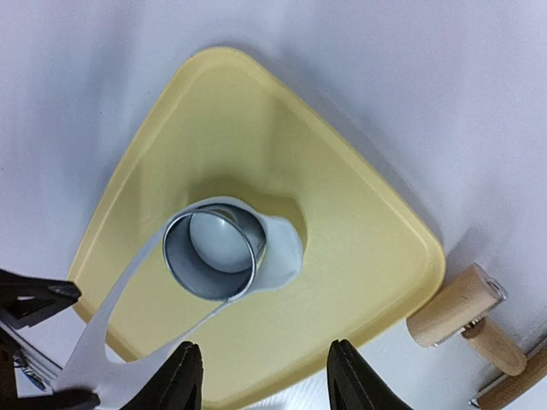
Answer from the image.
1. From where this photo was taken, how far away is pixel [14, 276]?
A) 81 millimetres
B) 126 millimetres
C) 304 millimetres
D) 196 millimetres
B)
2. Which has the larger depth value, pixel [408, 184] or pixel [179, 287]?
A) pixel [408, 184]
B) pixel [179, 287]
B)
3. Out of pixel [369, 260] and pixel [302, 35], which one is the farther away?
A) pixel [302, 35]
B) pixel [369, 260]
B)
